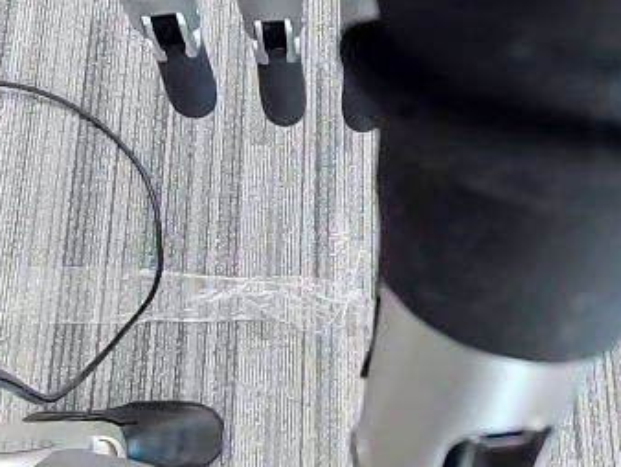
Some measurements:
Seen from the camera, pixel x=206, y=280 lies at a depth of 614 mm.
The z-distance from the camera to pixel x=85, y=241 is 599 mm.
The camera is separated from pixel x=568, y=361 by 60 mm.
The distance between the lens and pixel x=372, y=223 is 667 mm.
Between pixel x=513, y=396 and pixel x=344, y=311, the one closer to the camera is pixel x=513, y=396.
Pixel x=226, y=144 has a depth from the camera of 646 mm.
